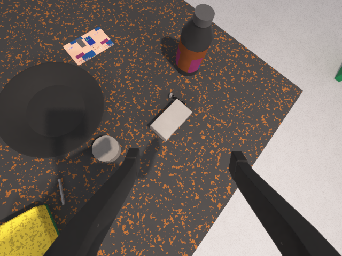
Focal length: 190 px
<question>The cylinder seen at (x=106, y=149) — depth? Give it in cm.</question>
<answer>It's roughly 30.8 cm from the lens.</answer>
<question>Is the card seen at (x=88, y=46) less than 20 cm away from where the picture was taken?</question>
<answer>no</answer>
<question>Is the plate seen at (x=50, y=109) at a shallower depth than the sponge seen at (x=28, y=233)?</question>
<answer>no</answer>
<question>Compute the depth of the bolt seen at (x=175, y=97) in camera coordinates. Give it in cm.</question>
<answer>The depth is 36.7 cm.</answer>
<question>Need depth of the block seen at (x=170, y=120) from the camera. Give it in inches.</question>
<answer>Its depth is about 13.3 in.</answer>
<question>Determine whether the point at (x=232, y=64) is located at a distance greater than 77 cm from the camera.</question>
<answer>no</answer>
